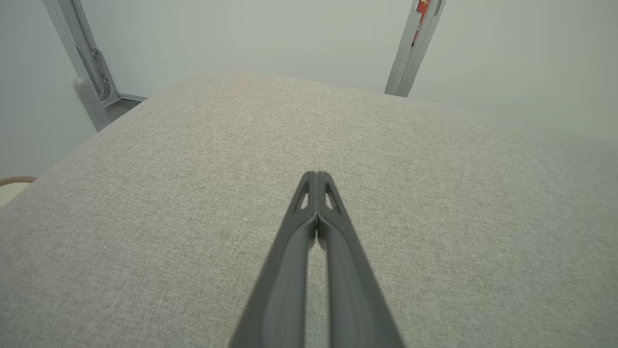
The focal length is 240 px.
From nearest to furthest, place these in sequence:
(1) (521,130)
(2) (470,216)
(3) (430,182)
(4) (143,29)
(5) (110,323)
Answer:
(5) (110,323) → (2) (470,216) → (3) (430,182) → (1) (521,130) → (4) (143,29)

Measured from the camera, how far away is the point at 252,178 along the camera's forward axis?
0.720 feet

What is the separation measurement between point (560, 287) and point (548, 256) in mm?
26

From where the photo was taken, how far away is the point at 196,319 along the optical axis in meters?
0.14

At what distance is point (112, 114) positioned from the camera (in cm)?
83.8

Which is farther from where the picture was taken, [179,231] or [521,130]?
[521,130]

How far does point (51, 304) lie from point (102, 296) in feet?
0.10

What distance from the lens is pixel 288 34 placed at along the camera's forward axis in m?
0.66

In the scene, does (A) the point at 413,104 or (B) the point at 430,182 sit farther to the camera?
(A) the point at 413,104

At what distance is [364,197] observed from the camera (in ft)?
0.70

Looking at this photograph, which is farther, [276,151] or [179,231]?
[276,151]

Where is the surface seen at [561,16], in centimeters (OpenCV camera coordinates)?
(59.9, -35.1, 52.0)

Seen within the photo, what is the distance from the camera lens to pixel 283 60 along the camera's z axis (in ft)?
2.32

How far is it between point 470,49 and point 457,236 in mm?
621

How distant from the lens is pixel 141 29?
711mm

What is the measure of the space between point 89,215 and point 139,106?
0.21 m

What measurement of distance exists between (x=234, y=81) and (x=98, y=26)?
2.329ft

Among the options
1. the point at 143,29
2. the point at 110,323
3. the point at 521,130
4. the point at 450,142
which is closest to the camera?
the point at 110,323

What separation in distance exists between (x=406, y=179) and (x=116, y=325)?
0.25m

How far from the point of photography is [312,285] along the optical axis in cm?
15.6

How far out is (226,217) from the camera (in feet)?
0.61

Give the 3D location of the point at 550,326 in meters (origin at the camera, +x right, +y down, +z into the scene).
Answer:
(0.166, 0.112, 0.151)

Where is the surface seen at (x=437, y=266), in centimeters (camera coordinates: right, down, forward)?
(9.6, 7.6, 17.4)
